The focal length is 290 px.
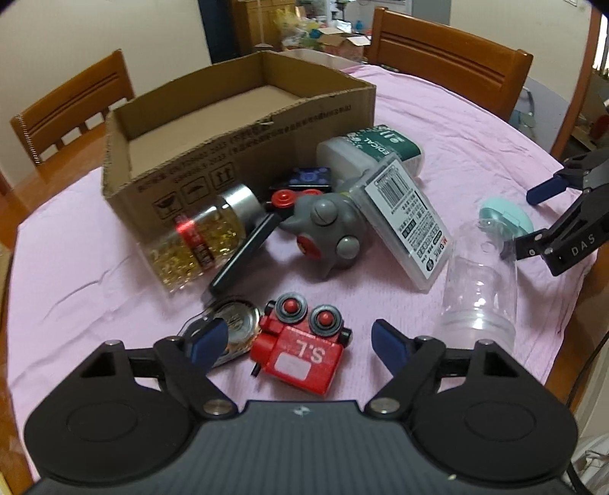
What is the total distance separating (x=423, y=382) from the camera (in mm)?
66

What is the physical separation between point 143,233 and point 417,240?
201mm

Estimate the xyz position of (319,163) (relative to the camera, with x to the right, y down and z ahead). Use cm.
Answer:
(1.6, -8.3, 24.6)

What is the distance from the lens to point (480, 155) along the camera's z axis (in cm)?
27.8

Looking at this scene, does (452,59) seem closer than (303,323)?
No

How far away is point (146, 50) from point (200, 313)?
202.1 centimetres

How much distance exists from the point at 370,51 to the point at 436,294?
2.099 feet

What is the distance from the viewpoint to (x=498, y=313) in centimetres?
12.7

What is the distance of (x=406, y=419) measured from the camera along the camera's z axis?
56 mm

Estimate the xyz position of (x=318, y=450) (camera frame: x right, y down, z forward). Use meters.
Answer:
(0.003, 0.037, 0.045)

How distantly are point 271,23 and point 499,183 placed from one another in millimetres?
3847

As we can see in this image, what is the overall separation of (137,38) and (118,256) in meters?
1.917

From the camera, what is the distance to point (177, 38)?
4.458 ft

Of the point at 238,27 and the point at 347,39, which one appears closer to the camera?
the point at 347,39

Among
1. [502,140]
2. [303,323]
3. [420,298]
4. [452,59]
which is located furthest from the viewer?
[452,59]

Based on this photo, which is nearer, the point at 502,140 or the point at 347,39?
the point at 502,140

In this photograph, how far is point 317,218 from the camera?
0.568 feet

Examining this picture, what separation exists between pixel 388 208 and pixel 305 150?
99mm

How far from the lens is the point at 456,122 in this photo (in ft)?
1.055

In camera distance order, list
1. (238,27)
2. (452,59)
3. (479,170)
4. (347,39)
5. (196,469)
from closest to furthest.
(196,469), (479,170), (452,59), (347,39), (238,27)

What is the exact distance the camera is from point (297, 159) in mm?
236

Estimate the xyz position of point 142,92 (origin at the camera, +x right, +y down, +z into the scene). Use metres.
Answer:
(-1.097, -1.127, 1.501)

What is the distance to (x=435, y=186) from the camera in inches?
9.81
